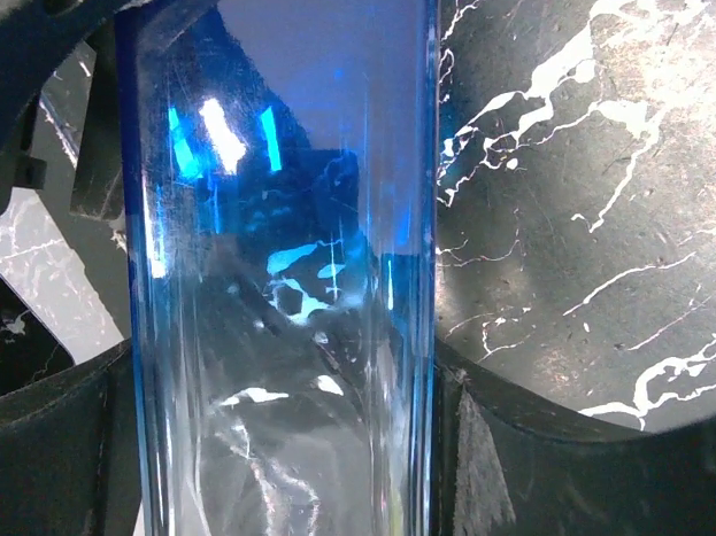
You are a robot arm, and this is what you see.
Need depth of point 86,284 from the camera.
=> Roughly 343 mm from the viewpoint.
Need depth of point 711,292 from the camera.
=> Roughly 211 mm from the viewpoint.
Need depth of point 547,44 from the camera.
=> Roughly 208 mm from the viewpoint.
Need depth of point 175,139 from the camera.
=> Roughly 94 mm from the viewpoint.
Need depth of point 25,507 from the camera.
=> Roughly 63 mm from the viewpoint.
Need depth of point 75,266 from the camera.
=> Roughly 343 mm from the viewpoint.
